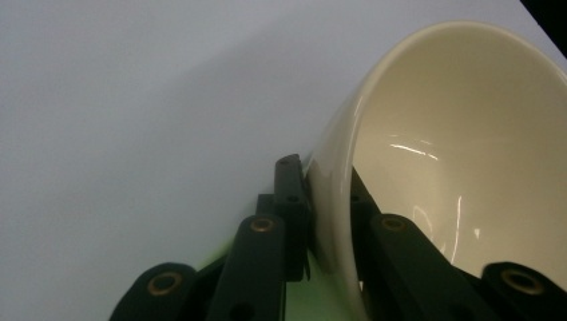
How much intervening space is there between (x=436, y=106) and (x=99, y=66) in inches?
5.36

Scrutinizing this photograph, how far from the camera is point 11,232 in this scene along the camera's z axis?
9.2cm

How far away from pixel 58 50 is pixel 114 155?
4.6 cm

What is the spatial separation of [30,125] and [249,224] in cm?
9.1

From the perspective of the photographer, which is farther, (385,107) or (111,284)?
(385,107)

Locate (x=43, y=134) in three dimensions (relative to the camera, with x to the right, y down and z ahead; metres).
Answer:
(-0.085, -0.009, 0.101)

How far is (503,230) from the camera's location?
0.129 m

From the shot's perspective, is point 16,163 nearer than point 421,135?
Yes

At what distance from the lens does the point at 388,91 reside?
0.111 m

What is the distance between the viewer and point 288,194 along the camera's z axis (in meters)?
0.079

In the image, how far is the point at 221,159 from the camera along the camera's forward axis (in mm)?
122

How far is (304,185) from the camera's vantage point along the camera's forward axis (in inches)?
3.44

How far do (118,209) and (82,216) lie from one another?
0.037 feet

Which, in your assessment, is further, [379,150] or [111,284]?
[379,150]

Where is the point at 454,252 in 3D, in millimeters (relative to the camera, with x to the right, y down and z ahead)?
(78, 42, 131)

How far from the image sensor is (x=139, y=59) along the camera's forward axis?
120 millimetres

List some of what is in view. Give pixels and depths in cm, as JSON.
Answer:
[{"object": "bowl", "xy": [429, 134], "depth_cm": 13.1}]

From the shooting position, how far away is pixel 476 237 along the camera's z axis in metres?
0.131
